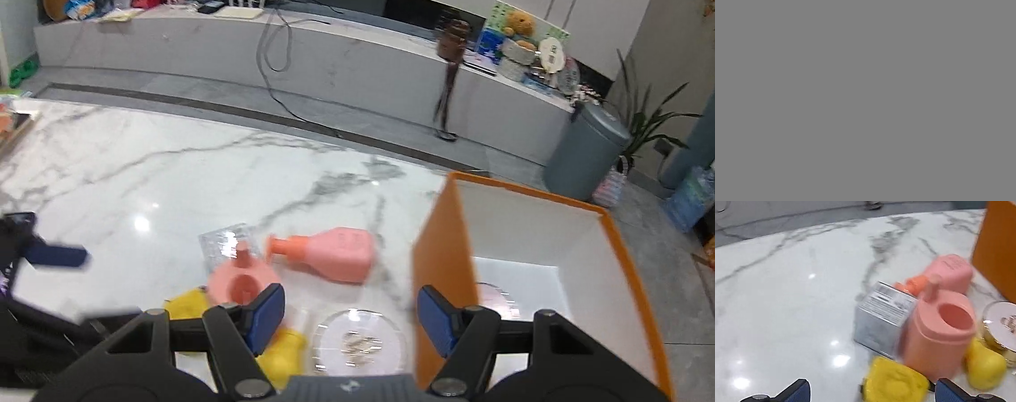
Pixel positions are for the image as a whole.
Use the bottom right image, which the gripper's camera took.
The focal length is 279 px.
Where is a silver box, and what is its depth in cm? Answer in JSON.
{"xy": [884, 319], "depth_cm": 23.9}
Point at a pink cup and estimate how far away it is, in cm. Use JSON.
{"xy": [940, 335], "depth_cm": 20.6}
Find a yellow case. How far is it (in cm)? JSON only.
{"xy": [893, 394], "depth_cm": 22.3}
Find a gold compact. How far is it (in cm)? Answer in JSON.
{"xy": [1013, 331], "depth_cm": 26.1}
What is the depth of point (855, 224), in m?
0.436
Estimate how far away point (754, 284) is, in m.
0.329
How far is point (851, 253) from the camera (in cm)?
38.2
